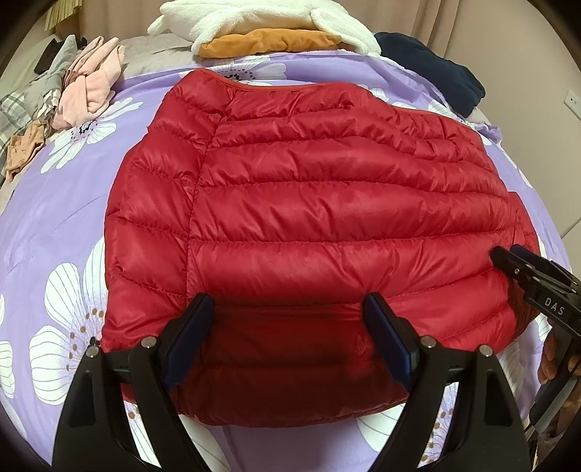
Seen from the camera, which is farther off, the surface at [377, 300] or the surface at [277, 154]? Answer in JSON. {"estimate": "surface at [277, 154]"}
Seen from the camera, which is farther off, the surface at [284, 374] or the surface at [228, 171]? Answer in JSON. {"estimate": "surface at [228, 171]"}
Seen from the camera, which is farther off, the surface at [258, 374] or the surface at [399, 191]? Answer in JSON. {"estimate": "surface at [399, 191]"}
